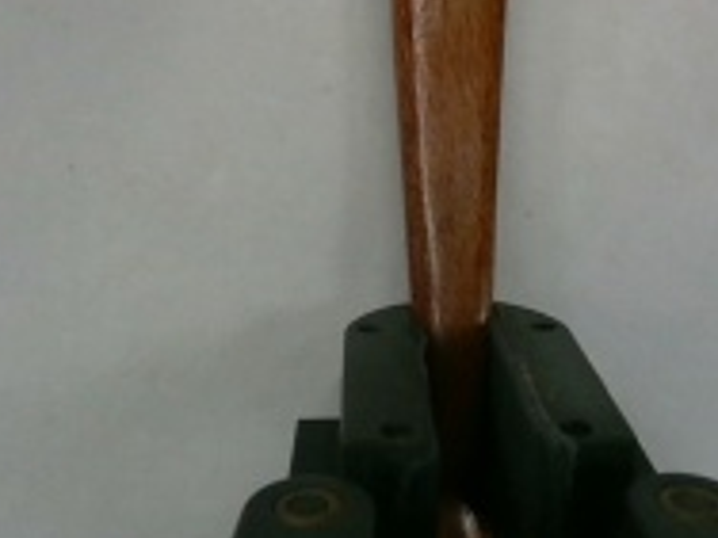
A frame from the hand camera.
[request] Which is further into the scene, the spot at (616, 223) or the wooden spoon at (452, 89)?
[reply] the spot at (616, 223)
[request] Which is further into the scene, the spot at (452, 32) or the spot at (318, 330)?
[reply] the spot at (318, 330)
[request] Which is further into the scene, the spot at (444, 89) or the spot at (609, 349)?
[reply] the spot at (609, 349)
